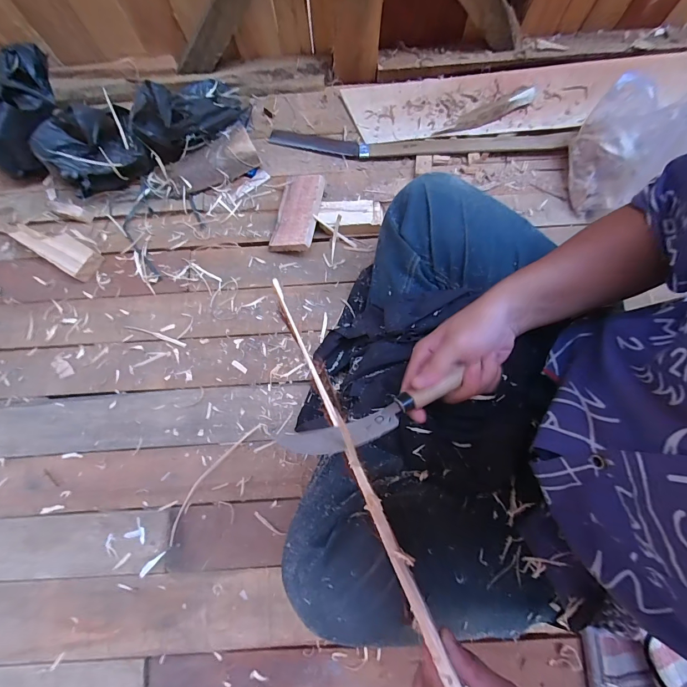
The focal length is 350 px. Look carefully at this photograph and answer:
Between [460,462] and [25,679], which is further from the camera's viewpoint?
[25,679]

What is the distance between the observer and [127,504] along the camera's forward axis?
0.555m

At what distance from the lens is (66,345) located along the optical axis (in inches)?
24.16

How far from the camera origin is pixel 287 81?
0.713m

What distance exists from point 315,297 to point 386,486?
0.367m

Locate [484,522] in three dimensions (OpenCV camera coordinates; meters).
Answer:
(0.139, 0.177, 0.347)

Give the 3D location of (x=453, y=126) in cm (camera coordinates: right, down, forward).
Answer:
(21.2, -42.2, 67.5)

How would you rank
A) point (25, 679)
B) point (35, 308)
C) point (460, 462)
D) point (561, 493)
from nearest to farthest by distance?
point (561, 493) → point (460, 462) → point (25, 679) → point (35, 308)

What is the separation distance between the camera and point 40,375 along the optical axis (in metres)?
0.604

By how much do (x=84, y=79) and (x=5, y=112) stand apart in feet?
0.644

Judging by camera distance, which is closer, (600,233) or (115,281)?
(600,233)

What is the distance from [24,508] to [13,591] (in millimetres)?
115

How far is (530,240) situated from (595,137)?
34.8 cm

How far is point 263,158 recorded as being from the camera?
0.680m

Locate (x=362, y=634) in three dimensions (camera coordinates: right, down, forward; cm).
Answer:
(1.6, 25.2, 30.3)

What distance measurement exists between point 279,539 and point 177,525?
0.531ft

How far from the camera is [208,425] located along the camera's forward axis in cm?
57.4

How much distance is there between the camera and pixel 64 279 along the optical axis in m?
0.641

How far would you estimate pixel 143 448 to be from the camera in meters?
0.570

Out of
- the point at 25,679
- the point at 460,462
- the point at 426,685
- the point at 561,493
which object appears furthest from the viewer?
the point at 25,679

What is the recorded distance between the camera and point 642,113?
1.814 feet

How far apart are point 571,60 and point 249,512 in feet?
3.354
